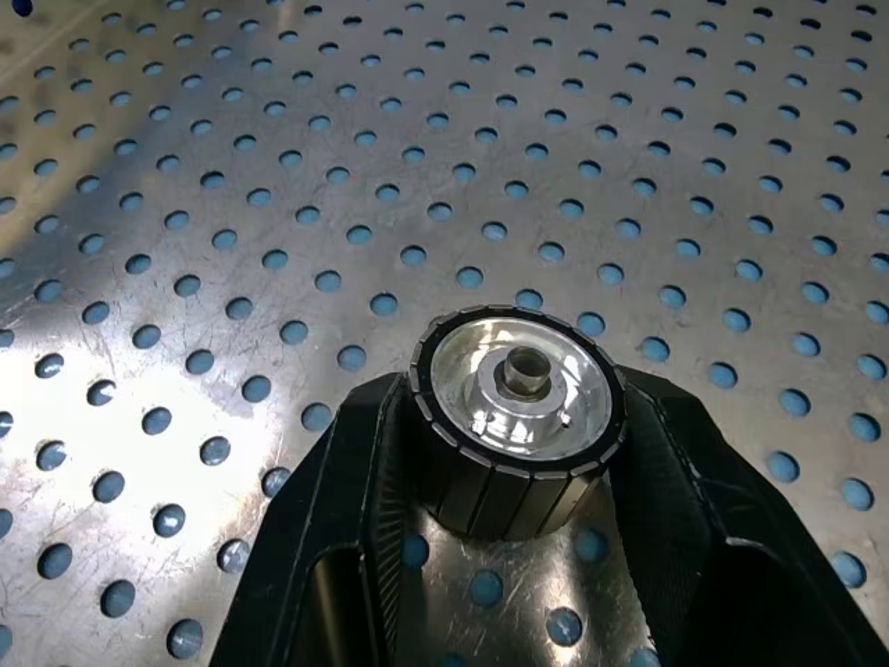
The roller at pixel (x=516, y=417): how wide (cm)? 3.3 centimeters
